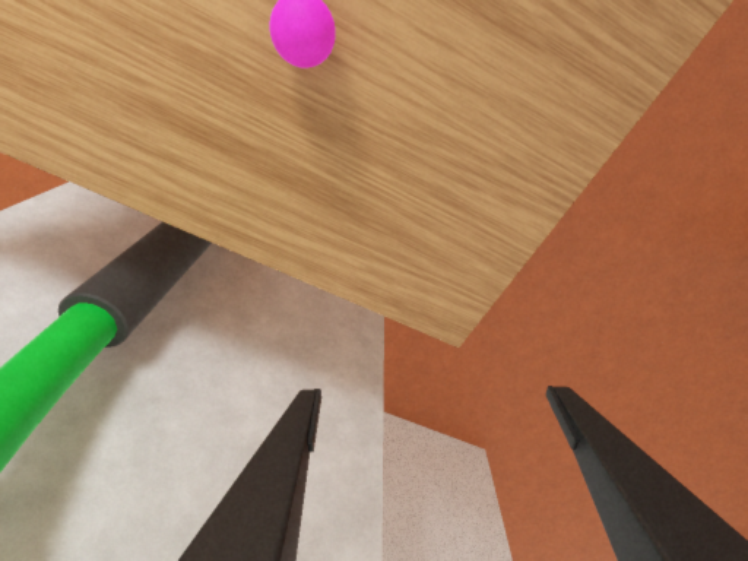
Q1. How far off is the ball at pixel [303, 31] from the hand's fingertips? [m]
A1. 0.319m

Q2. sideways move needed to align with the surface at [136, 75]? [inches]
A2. 10.0in to the left

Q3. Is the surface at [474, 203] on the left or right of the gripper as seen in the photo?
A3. Right

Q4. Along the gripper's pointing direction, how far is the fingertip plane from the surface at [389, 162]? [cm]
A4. 34.6cm

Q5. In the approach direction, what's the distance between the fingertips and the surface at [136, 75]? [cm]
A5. 35.3cm

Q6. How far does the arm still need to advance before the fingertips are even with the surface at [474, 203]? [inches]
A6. 13.5in

